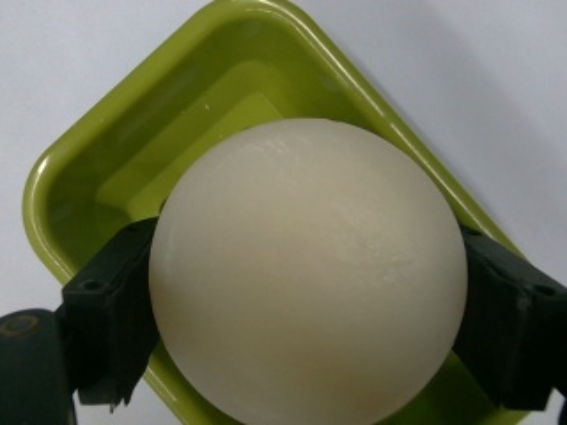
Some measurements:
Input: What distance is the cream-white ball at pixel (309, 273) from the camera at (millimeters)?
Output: About 71 mm
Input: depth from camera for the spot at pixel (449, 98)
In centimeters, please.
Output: About 12.9 cm
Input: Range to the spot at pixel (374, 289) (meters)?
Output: About 0.071 m
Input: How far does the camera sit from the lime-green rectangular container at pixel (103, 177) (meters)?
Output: About 0.110 m
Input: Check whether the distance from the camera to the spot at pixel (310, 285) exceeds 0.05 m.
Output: Yep
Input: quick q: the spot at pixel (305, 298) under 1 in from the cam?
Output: Nope
